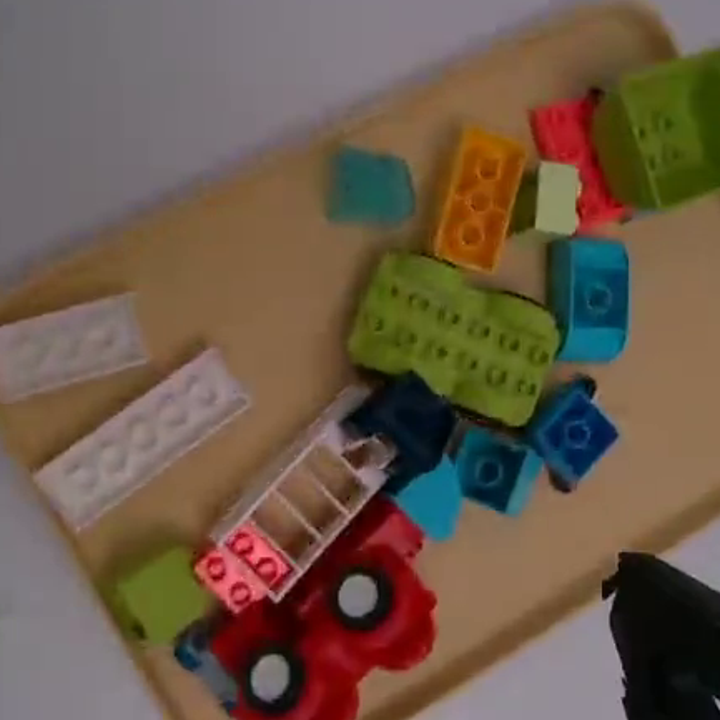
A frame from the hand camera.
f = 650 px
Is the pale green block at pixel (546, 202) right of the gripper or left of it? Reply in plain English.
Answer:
For alignment with the pale green block at pixel (546, 202), the direction of travel is right.
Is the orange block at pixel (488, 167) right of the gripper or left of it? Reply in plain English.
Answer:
For alignment with the orange block at pixel (488, 167), the direction of travel is right.
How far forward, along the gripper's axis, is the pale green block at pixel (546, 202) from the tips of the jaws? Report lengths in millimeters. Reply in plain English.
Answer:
The axial distance from the jaws to the pale green block at pixel (546, 202) is 244 mm.
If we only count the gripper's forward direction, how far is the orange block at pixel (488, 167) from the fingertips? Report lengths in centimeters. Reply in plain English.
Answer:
The forward offset of the orange block at pixel (488, 167) from the gripper's fingertips along the gripper's axis is 25.7 cm.
